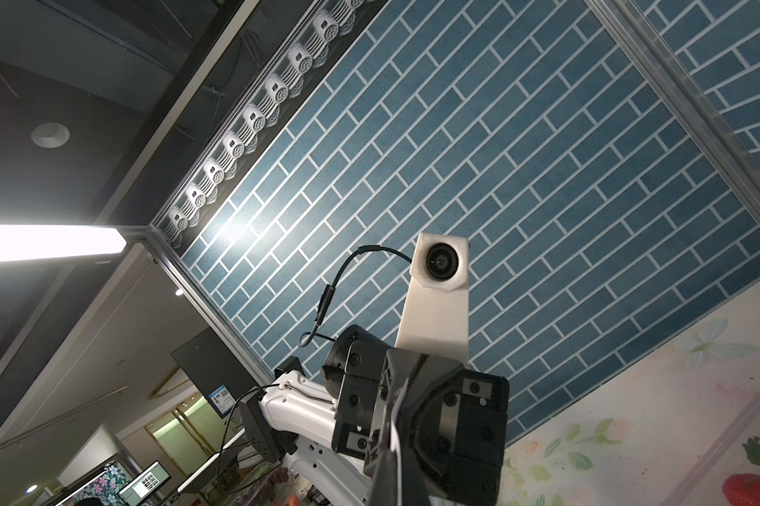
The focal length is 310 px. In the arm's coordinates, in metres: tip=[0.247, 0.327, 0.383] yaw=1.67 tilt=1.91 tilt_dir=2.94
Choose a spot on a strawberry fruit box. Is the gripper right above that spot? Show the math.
Strawberry fruit box: at (749, 501)
Spot straight below the gripper: below the picture
Gap right in the picture ~ 0.171 m
Gap up in the picture ~ 0.193 m
Picture right, in the arm's axes = (cos(yaw), sin(yaw)) = (cos(1.67), sin(1.67)) = (-0.099, 0.995)
Picture up, in the arm's axes = (-sin(yaw), cos(yaw)) = (-0.995, -0.099)
Move = gap right * picture right + gap up * picture up = 0.171 * (-0.099, 0.995) + 0.193 * (-0.995, -0.099) = (-0.209, 0.151) m
New position = tip + move = (0.247, 0.327) + (-0.209, 0.151) = (0.038, 0.478) m
Distance to move = sqrt((-0.209)**2 + 0.151**2) = 0.258 m
Lined up (within 0.02 m)? 0.258 >= 0.02, so no
